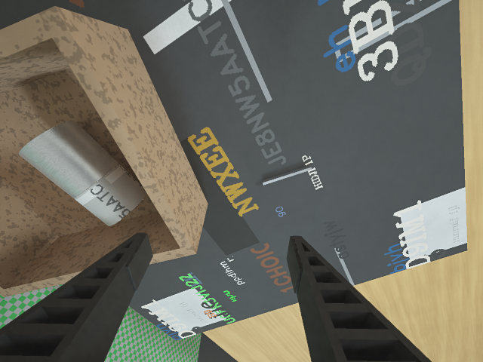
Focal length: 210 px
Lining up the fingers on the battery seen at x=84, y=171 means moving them 3.1 inches left and 1.2 inches up.
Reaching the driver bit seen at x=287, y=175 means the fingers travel 1.8 inches right, 0.5 inches up and 2.2 inches forward.
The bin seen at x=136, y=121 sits 2.9 inches from the gripper's fingertips.
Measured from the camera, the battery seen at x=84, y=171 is 4.7 inches away.
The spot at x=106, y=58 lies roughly 3.9 inches from the fingertips.
